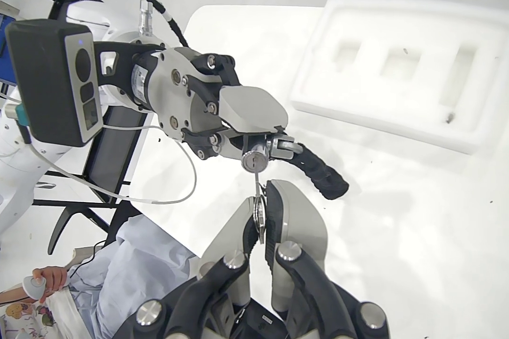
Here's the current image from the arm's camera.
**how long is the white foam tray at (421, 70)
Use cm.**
31.3

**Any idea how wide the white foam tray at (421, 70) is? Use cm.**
21.2

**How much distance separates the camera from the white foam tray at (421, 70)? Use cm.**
33.5

